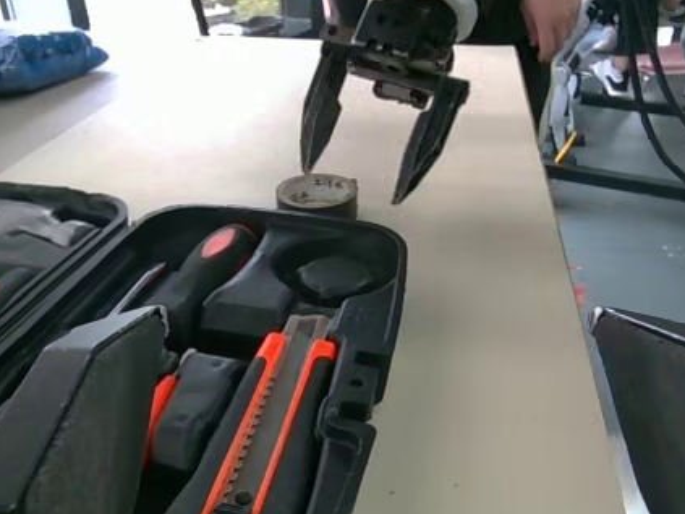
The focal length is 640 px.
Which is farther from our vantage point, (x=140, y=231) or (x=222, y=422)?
(x=140, y=231)

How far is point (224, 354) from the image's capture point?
0.261 meters

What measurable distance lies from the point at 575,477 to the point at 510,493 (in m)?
0.025

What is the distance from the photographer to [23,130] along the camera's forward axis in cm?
54.3

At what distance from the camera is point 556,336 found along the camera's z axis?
288 mm

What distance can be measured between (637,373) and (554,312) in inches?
8.72

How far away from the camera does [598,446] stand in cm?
23.0

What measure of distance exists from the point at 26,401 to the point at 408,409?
0.197m

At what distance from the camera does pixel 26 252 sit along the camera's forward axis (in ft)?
1.005

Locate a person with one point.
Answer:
[549, 4]

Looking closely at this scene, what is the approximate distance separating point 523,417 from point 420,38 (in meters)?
0.195

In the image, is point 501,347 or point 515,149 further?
point 515,149

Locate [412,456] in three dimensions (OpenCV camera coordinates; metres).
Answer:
(0.025, 0.072, 0.228)

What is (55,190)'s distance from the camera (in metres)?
0.358

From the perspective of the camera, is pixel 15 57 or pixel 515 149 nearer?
pixel 515 149

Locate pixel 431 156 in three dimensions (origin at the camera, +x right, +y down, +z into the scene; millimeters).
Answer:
(46, -52, 341)

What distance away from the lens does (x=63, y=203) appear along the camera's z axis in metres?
0.355

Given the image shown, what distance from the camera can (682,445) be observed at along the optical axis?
0.078m
